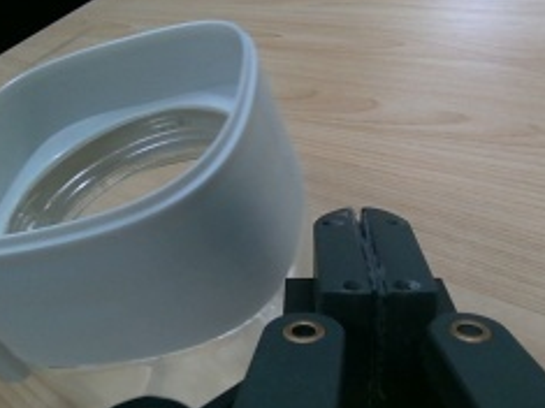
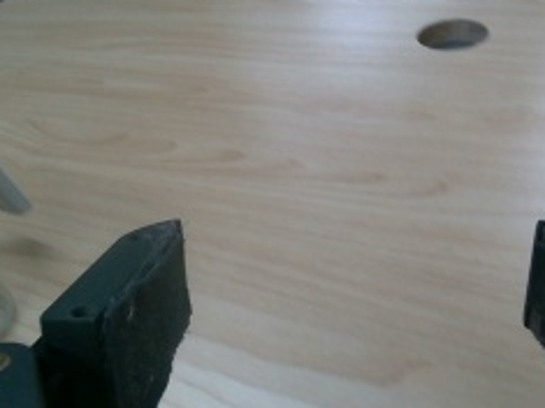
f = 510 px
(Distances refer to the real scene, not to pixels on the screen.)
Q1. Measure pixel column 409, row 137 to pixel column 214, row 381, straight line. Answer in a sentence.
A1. From pixel column 409, row 137 to pixel column 214, row 381 it is 16.5 centimeters.

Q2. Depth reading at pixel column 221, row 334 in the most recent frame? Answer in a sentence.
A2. Pixel column 221, row 334 in the most recent frame appears at a camera distance of 20.5 centimeters.

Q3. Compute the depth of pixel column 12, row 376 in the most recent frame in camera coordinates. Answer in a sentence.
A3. Pixel column 12, row 376 in the most recent frame appears at a camera distance of 6.5 centimeters.

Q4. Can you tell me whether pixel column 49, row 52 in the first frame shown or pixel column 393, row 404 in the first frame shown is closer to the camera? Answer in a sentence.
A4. Of pixel column 49, row 52 in the first frame shown and pixel column 393, row 404 in the first frame shown, the camera is closer to pixel column 393, row 404 in the first frame shown.

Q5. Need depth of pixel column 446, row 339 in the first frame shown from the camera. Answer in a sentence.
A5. The estimated depth of pixel column 446, row 339 in the first frame shown from the camera is 6.8 centimeters.

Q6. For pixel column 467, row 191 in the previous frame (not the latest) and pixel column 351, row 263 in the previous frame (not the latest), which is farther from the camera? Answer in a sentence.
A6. In terms of distance to the camera, between pixel column 467, row 191 in the previous frame (not the latest) and pixel column 351, row 263 in the previous frame (not the latest) the larger belongs to pixel column 467, row 191 in the previous frame (not the latest).

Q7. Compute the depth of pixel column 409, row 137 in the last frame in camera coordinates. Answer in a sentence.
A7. The z-distance from the camera to pixel column 409, row 137 in the last frame is 27.4 centimeters.

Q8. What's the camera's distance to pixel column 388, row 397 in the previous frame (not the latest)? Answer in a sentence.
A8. The range from the camera to pixel column 388, row 397 in the previous frame (not the latest) is 7.8 centimeters.

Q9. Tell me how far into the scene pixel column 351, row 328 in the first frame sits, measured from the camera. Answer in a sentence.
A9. The camera is separated from pixel column 351, row 328 in the first frame by 7.8 centimeters.

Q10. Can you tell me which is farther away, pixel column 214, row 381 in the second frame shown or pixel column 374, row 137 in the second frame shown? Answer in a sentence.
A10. From the camera's viewpoint, the farther of pixel column 214, row 381 in the second frame shown and pixel column 374, row 137 in the second frame shown is pixel column 374, row 137 in the second frame shown.

